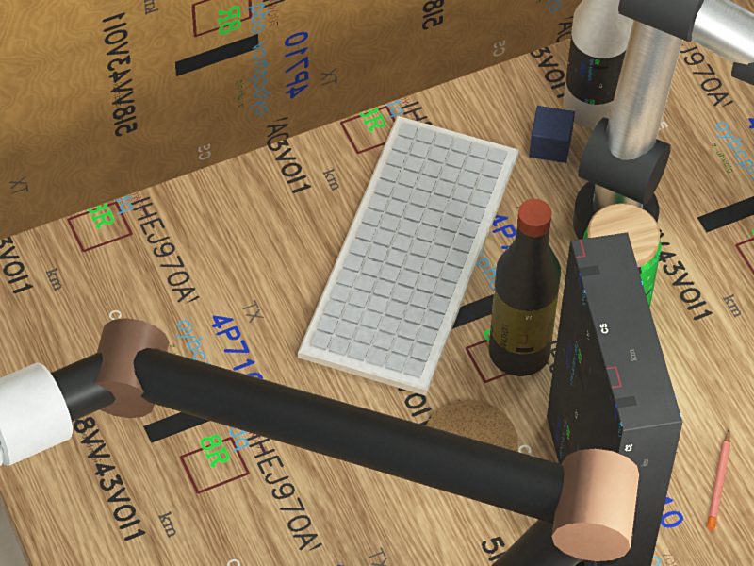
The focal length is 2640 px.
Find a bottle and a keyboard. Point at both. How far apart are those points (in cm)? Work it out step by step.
Bottle: at (525, 295), depth ≈ 242.1 cm
Keyboard: at (409, 256), depth ≈ 259.2 cm
Difference in the image plane ≈ 11.1 cm
Depth difference = 259.2 − 242.1 = 17.1 cm
Distance = √(difference in the image plane² + depth difference²) = √(11.1² + 17.1²) = 20.4 cm
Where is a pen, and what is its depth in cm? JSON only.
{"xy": [719, 483], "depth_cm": 246.6}
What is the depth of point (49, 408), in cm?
226.5
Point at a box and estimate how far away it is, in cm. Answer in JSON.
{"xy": [614, 380], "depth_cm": 218.7}
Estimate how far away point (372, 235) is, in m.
2.605
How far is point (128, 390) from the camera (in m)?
2.291
